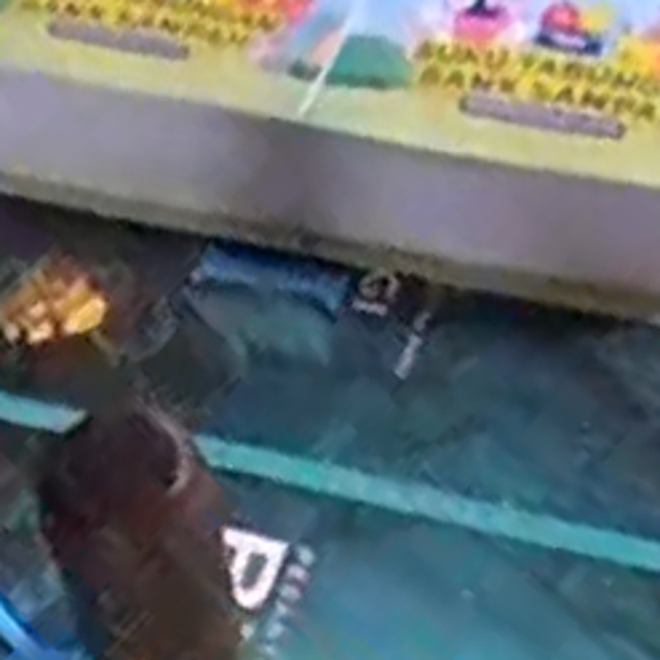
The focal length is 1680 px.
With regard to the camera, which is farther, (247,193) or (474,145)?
(247,193)

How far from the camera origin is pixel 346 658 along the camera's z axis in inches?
18.95

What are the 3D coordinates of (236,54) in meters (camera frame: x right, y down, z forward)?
(-0.033, -0.097, 0.585)

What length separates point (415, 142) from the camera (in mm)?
542

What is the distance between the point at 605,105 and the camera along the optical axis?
547 millimetres

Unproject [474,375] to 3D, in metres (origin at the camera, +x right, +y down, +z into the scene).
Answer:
(0.047, 0.015, 0.549)

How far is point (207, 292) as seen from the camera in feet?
1.907

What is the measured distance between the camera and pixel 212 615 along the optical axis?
0.494 m

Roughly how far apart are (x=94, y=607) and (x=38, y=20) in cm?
21.8

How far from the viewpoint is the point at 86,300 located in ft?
1.896

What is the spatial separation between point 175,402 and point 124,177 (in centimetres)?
10.0

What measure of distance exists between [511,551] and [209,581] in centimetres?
9.0

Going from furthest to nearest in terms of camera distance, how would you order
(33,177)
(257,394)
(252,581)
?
(33,177), (257,394), (252,581)

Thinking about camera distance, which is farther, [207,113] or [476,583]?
[207,113]

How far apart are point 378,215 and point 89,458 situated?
5.11 inches

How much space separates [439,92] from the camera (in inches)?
22.15

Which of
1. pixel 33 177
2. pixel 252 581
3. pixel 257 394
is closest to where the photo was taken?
pixel 252 581

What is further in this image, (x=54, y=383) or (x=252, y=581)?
(x=54, y=383)

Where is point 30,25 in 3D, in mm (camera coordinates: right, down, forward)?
(-107, -109, 594)

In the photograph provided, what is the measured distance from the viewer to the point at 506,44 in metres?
0.575

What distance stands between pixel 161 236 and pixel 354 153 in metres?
0.087

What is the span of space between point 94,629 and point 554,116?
21.5cm

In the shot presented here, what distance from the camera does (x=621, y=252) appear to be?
0.548 metres
